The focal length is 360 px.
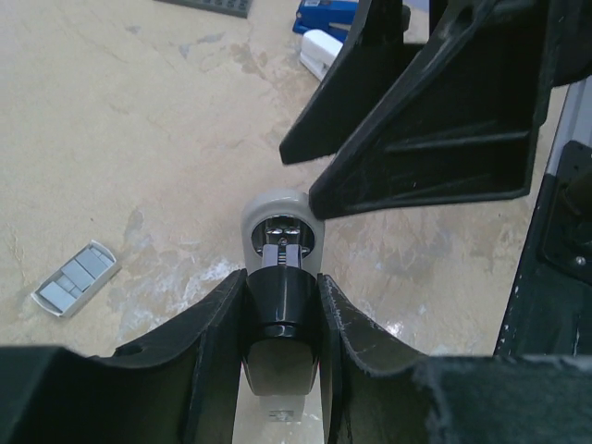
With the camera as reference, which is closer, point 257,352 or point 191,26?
point 257,352

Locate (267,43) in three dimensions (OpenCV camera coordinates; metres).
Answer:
(-0.045, -0.237, 0.468)

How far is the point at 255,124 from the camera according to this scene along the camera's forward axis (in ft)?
1.30

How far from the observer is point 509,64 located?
119mm

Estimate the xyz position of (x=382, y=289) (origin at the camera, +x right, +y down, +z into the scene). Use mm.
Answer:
(73, 59, 325)

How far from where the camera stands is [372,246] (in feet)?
1.13

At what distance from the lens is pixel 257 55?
453mm

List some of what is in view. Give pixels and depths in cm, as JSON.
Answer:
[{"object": "stapler", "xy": [278, 222], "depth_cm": 14.8}]

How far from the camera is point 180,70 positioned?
0.42 meters

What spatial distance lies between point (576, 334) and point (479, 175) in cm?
28.7

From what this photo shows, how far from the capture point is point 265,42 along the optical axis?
46.9 centimetres

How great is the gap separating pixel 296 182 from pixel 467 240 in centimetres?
18.4

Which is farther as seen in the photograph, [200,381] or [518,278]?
[518,278]

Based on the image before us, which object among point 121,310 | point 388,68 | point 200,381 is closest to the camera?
point 200,381

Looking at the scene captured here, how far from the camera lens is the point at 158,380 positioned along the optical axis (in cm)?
5.3

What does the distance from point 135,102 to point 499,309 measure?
0.42 meters

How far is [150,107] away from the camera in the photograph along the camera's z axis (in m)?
0.39

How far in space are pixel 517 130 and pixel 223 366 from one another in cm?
12.4
